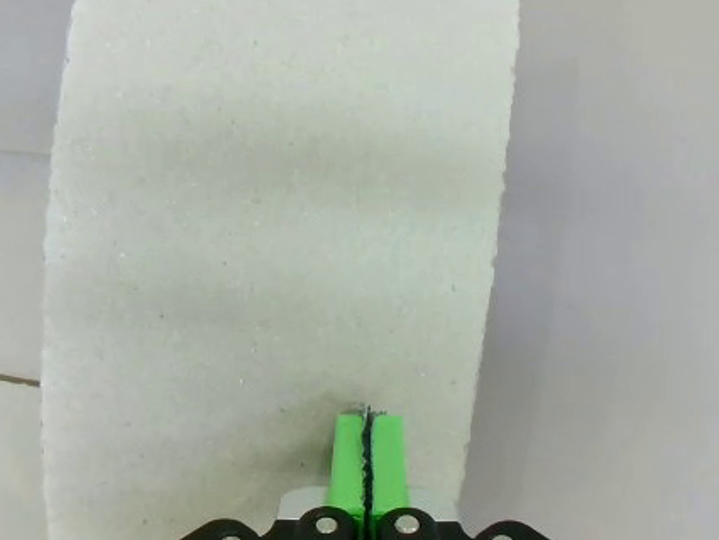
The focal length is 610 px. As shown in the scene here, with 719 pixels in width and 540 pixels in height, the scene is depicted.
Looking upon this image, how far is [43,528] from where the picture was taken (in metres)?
0.234

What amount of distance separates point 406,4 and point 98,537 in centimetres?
14.3

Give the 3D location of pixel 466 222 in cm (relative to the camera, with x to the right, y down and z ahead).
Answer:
(2.3, -1.0, 13.4)

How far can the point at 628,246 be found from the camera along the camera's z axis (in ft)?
0.771

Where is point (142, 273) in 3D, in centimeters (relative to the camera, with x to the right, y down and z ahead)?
(-4.7, 0.1, 12.8)

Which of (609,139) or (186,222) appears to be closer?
(186,222)

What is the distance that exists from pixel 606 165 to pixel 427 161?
135 millimetres

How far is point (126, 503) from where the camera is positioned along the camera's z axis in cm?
13.0

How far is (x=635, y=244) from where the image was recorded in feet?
0.772

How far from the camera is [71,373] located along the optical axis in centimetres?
12.9

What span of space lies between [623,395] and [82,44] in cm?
23.4

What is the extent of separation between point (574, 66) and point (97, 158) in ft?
0.612

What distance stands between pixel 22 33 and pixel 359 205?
0.603 feet

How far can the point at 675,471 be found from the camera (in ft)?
0.805

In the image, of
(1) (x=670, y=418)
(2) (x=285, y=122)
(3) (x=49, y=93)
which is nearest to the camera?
(2) (x=285, y=122)

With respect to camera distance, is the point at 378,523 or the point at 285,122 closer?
the point at 378,523

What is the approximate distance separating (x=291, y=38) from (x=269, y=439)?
0.087 meters

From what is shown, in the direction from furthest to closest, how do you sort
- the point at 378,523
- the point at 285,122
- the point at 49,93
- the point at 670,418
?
1. the point at 670,418
2. the point at 49,93
3. the point at 285,122
4. the point at 378,523

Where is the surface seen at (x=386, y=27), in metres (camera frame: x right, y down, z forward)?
(0.006, -0.052, 0.125)

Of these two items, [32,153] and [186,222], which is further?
[32,153]

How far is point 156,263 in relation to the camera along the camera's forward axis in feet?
0.422

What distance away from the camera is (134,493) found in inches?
5.12

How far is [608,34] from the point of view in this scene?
0.745 ft
